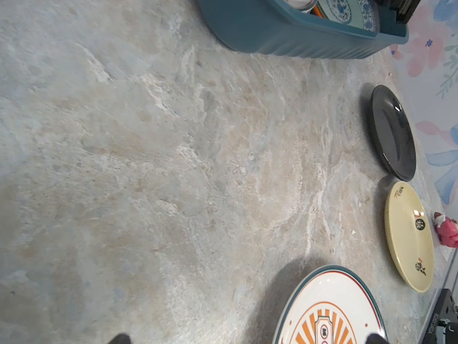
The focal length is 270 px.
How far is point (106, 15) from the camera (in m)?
0.177
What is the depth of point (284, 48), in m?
0.259
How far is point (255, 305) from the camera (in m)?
0.208
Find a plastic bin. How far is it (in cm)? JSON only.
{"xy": [250, 18], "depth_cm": 20.0}
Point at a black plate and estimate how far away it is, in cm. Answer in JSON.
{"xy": [389, 128], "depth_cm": 43.6}
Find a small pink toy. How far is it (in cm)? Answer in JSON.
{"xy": [450, 231], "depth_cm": 49.3}
